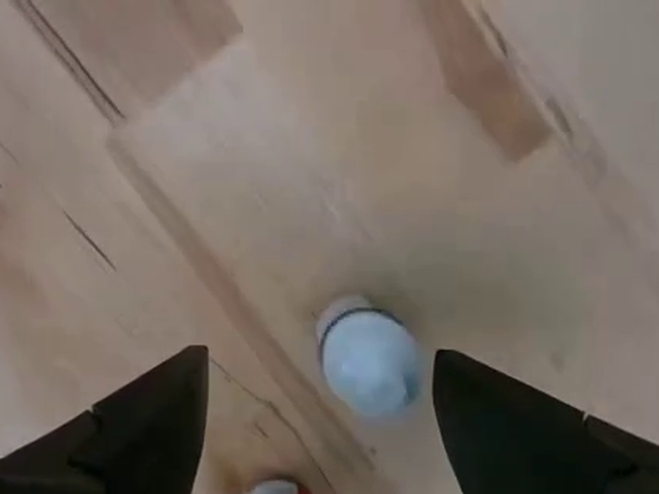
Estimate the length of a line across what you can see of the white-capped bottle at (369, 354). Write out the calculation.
True span ≈ 1.7 cm
Edge pixels: (332, 392), (401, 323)
Span in the image = sqrt((401 - 332)^2 + (392 - 323)^2) = 98 px
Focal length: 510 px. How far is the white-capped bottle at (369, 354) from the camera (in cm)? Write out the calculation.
Depth = focal length * true span / span in the image = 510 * 1.7 / 98 = 8.8 cm
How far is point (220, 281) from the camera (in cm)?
12.6
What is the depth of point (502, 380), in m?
0.09
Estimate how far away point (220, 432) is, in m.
0.13
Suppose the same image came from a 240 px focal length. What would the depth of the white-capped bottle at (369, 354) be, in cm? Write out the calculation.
Depth = focal length * true span / span in the image = 240 * 1.7 / 98 = 4.2 cm
